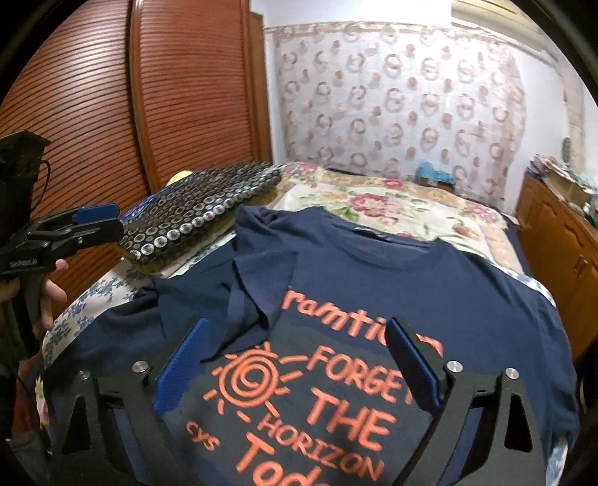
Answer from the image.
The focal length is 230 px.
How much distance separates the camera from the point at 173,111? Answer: around 73.2 cm
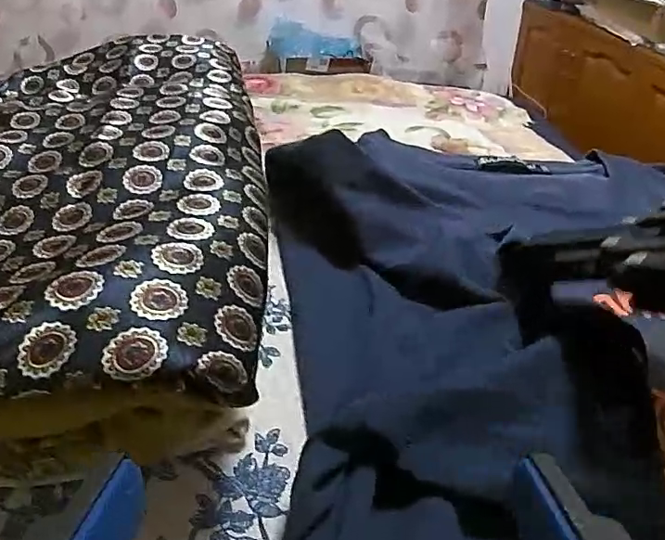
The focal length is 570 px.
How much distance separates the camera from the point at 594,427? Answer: around 19.3 cm
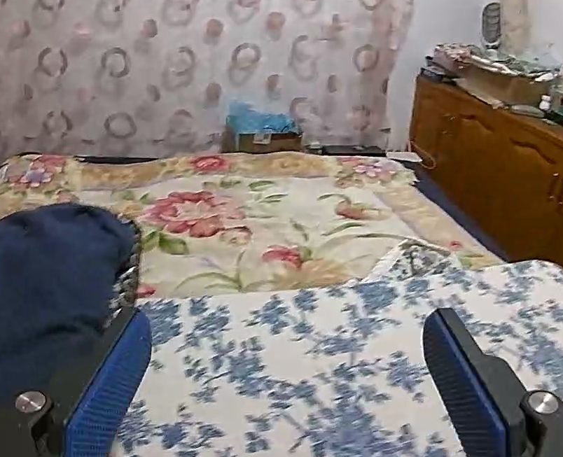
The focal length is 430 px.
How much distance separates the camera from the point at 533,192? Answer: around 148.7 cm
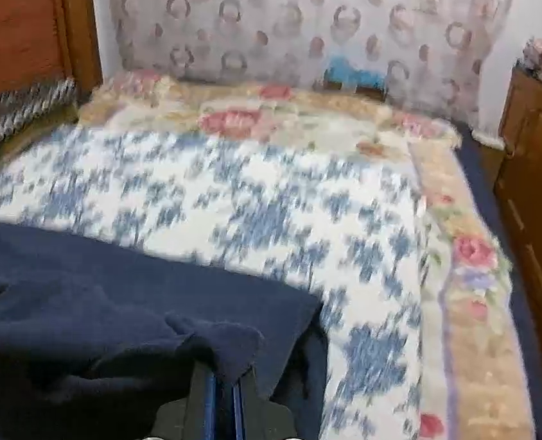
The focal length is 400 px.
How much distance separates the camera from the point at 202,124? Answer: around 121.6 cm
